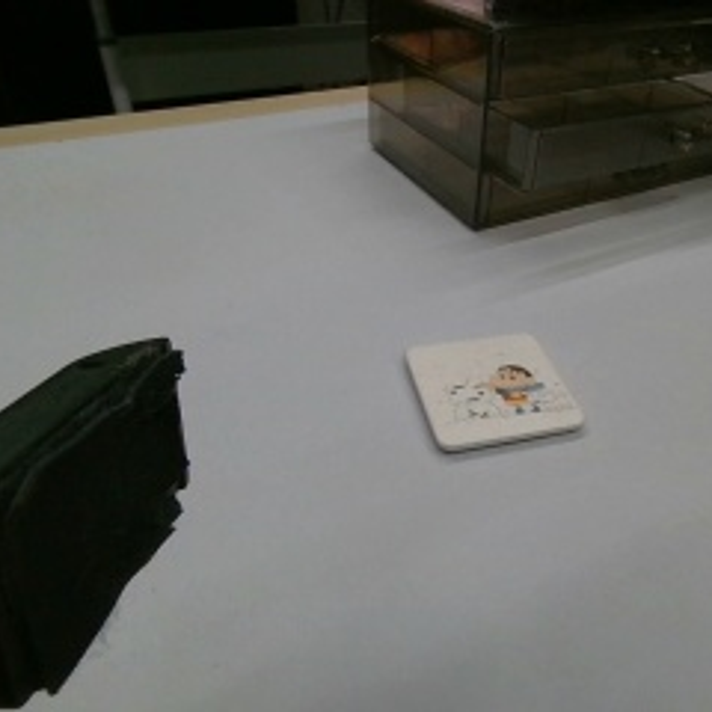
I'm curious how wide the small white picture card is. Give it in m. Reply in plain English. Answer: Approximately 0.055 m.
